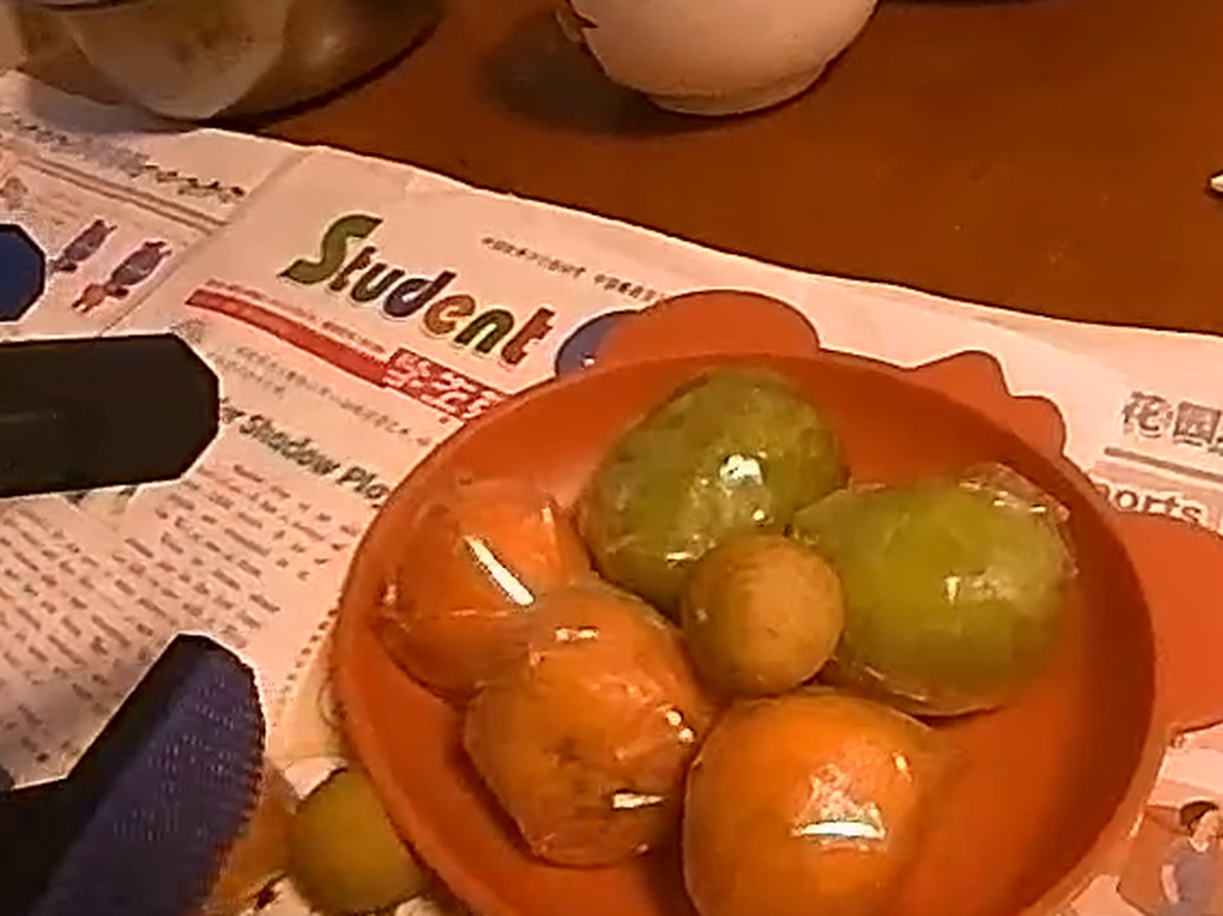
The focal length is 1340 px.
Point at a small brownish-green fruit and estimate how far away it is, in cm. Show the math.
Pixel: (758, 612)
Edge pixels: (682, 616), (845, 616)
Span in the image = 845 - 682 = 163 px
Physical span ~ 2.5 cm
Distance from the camera = focal length * physical span / span in the image = 1340 * 2.5 / 163 = 20.6 cm
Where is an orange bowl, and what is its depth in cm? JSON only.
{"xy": [1080, 769], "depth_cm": 21.0}
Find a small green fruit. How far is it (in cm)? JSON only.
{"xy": [351, 843], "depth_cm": 20.1}
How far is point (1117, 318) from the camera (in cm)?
32.0
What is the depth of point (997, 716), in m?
0.227
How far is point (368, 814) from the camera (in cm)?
20.3
